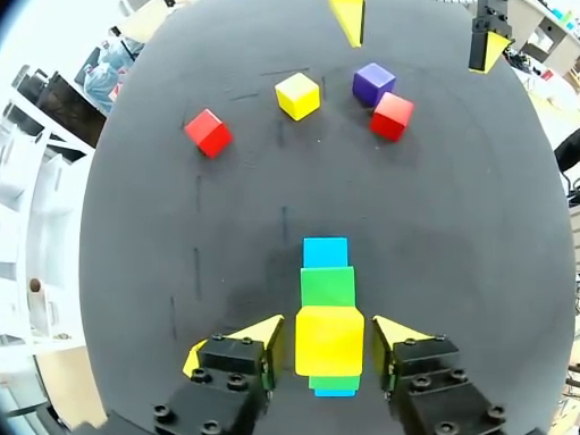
nearer to lens (the loose cubes located at (391, 117) / pixel (203, 224)): loose cubes located at (391, 117)
Euclidean pixel (203, 224)–pixel (461, 336) (m): 0.260
camera-to-pixel (461, 336) distance (m): 0.154
the loose cubes located at (391, 117) to pixel (394, 268) straight line (m): 0.130
pixel (519, 207) distance from lens (m): 0.170
pixel (394, 268)/pixel (127, 236) closer to camera: pixel (394, 268)
